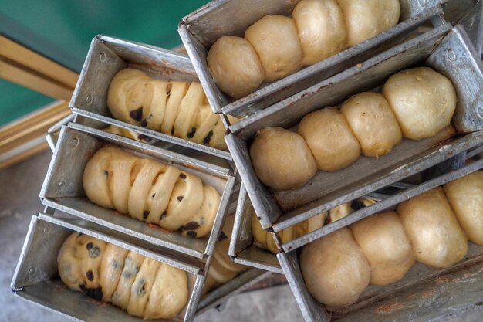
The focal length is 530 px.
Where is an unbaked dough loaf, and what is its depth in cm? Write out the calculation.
Location: (151, 191)
Edge pixels: (86, 168), (214, 216)
Span in pixels = √((214 - 86)² + (216 - 168)²) = 137 px
Actual span ≈ 15.8 cm
Distance = focal length · actual span / span in pixels = 530 · 15.8 / 137 = 61.1 cm
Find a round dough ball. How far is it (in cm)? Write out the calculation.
Location: (433, 229)
Edge pixels: (416, 196), (451, 264)
Span in pixels = √((451 - 416)² + (264 - 196)²) = 76 px
Actual span ≈ 7.8 cm
Distance = focal length · actual span / span in pixels = 530 · 7.8 / 76 = 54.4 cm
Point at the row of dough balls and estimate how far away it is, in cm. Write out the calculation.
Location: (355, 129)
Edge pixels: (255, 169), (454, 89)
Span in pixels = √((454 - 255)² + (169 - 89)²) = 214 px
Actual span ≈ 21.7 cm
Distance = focal length · actual span / span in pixels = 530 · 21.7 / 214 = 53.7 cm
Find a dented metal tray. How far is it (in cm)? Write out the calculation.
Location: (80, 206)
Edge pixels: (51, 163), (224, 217)
Span in pixels = √((224 - 51)² + (217 - 163)²) = 181 px
Actual span ≈ 20.9 cm
Distance = focal length · actual span / span in pixels = 530 · 20.9 / 181 = 61.2 cm
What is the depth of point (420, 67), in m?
0.54
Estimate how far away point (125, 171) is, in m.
0.61
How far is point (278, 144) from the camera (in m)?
0.53
